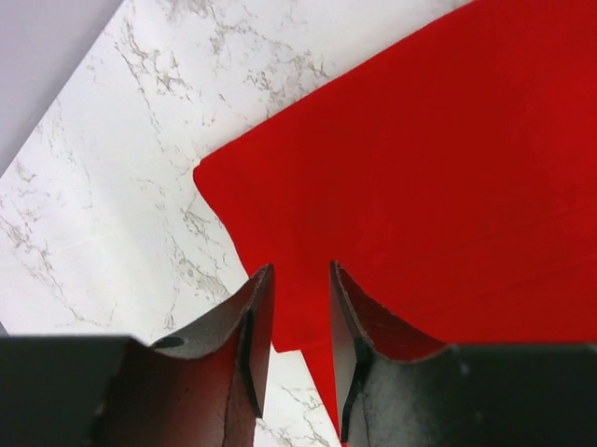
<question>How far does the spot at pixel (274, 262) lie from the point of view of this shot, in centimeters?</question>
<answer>19.0 centimeters</answer>
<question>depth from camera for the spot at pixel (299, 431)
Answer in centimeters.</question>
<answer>21.7 centimeters</answer>
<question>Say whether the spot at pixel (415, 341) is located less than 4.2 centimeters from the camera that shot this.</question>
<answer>no</answer>
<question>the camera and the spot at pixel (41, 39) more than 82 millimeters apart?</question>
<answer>yes</answer>
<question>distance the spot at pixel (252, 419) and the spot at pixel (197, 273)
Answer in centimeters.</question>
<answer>14.3 centimeters</answer>
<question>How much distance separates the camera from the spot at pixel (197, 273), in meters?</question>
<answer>0.218 meters</answer>
